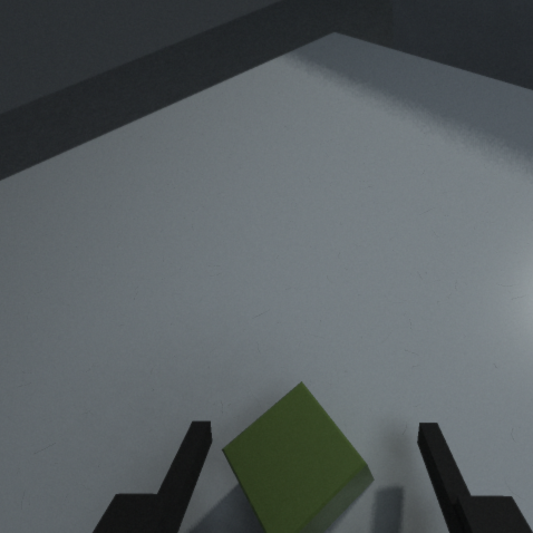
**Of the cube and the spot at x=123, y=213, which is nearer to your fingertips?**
the cube

